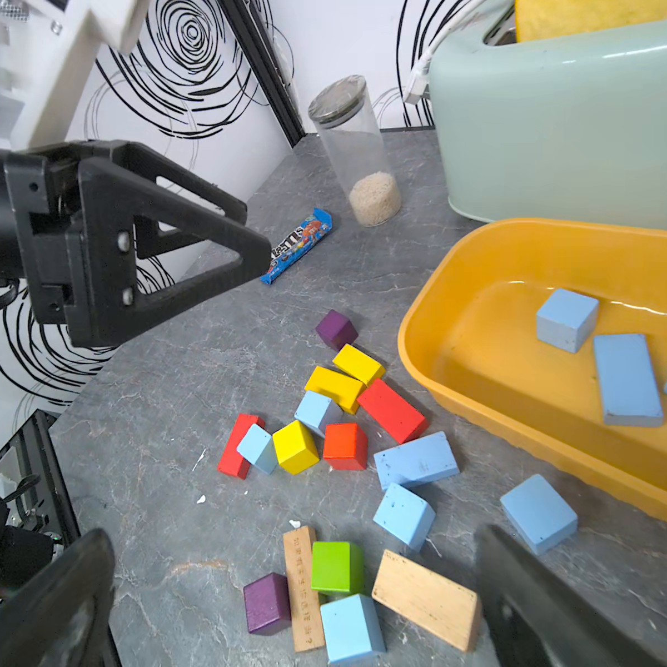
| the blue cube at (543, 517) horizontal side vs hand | right |
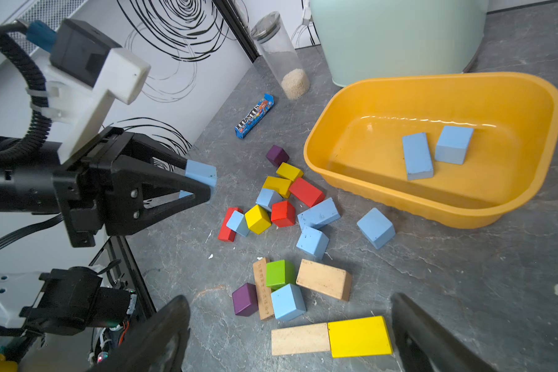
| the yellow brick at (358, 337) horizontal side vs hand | right |
